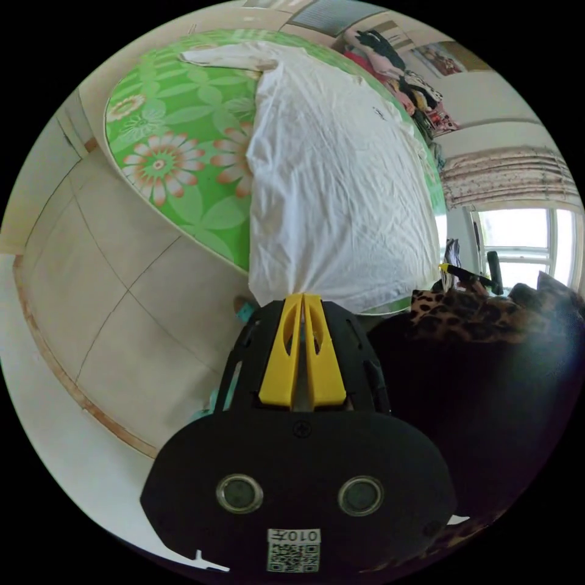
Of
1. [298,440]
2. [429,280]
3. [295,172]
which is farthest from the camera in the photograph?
[429,280]

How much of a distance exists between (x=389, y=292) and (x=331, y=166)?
249 mm

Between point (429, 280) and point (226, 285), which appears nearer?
point (429, 280)

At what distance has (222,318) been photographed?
1031 mm

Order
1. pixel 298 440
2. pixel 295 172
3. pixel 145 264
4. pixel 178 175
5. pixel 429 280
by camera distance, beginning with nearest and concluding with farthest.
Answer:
pixel 298 440 < pixel 178 175 < pixel 295 172 < pixel 429 280 < pixel 145 264

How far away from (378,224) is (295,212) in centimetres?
17.2

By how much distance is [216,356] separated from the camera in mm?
1037

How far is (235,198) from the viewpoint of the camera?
0.539 ft

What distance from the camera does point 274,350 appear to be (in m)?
0.080

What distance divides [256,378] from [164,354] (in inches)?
46.67

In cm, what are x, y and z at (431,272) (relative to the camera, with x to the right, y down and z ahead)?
(40.3, -7.4, 40.5)

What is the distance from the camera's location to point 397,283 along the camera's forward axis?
31.1 cm

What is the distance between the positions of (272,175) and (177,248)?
3.197ft

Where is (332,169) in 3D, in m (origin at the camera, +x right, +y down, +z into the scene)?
(0.061, -0.203, 0.223)

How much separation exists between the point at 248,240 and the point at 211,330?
3.262 feet

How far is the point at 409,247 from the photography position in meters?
0.332

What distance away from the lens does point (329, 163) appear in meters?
0.220

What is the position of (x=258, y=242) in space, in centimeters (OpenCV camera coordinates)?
(-4.0, -6.2, 18.4)

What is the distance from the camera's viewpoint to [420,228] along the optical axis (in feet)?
1.215

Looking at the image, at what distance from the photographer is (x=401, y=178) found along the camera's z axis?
1.068ft

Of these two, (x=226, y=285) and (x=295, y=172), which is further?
(x=226, y=285)

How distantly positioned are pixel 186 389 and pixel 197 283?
0.746m
